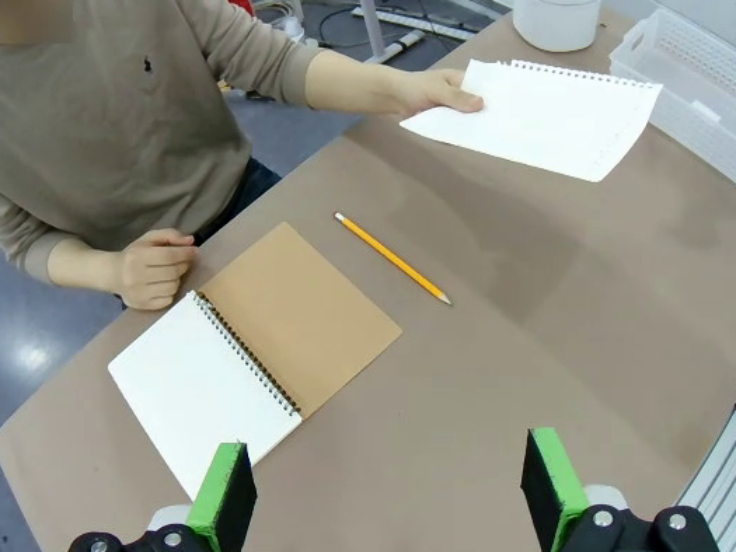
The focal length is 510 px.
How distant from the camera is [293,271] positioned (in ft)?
1.907

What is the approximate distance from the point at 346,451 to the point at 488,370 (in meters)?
0.163

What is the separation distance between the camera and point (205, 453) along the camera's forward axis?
1.586 ft

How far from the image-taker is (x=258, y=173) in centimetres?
90.4

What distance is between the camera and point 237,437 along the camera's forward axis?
488 mm

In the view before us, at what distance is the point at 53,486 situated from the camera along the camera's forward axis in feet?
1.574

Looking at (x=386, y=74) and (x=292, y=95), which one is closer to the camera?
(x=386, y=74)

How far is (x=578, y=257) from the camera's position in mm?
545

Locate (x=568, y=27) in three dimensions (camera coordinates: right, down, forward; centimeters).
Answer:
(30.8, -37.6, 66.7)

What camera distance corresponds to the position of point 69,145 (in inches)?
21.35

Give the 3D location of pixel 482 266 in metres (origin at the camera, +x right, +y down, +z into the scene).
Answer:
(0.128, -0.010, 0.554)

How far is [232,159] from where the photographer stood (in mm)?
795

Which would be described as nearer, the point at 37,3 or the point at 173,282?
the point at 37,3

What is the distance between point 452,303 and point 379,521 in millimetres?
238

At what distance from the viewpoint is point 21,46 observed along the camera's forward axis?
17.20 inches

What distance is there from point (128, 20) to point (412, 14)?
2.007m

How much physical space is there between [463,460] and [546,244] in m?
0.259

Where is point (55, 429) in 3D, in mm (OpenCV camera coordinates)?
(-378, 187, 516)

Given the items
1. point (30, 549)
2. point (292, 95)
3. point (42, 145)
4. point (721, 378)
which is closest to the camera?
point (721, 378)

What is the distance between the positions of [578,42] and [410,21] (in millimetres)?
1670

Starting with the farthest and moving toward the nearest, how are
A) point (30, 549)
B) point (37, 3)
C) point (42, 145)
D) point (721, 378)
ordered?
point (30, 549) > point (42, 145) > point (721, 378) > point (37, 3)

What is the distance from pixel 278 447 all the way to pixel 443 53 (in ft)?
6.620

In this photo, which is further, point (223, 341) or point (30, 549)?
point (30, 549)
